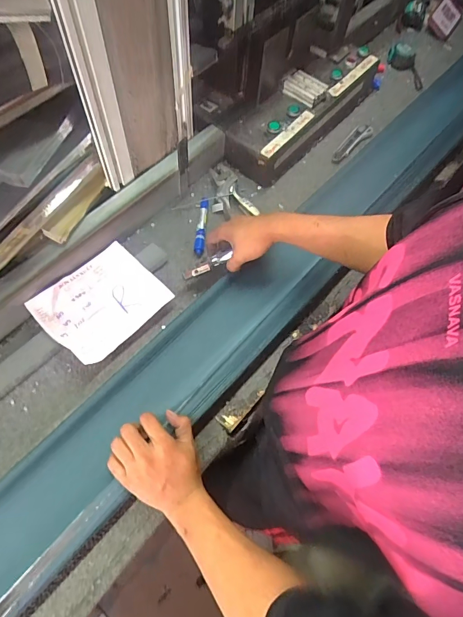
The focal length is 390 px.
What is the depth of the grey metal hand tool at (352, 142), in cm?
91.0
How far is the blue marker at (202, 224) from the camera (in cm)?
77.4
